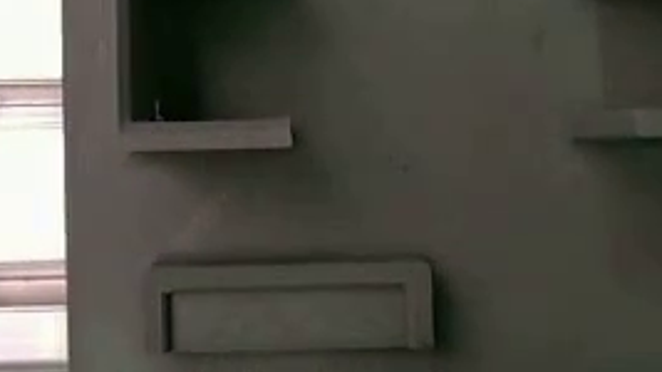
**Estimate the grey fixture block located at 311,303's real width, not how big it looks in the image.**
18 mm, roughly.

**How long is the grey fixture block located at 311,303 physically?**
Maybe 57 mm.

